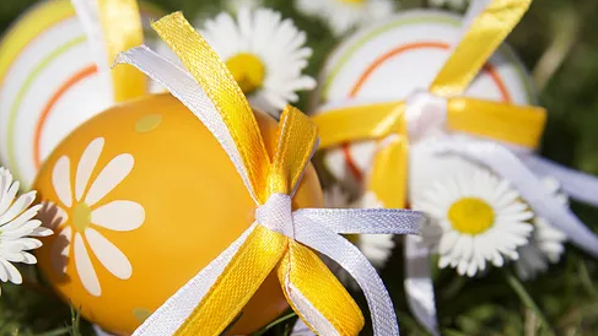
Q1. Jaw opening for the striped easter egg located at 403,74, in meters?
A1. 0.040 metres

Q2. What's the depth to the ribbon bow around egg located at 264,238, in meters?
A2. 0.218 metres

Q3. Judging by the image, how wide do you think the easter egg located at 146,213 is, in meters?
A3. 0.046 metres

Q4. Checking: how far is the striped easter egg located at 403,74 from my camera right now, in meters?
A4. 0.256 metres

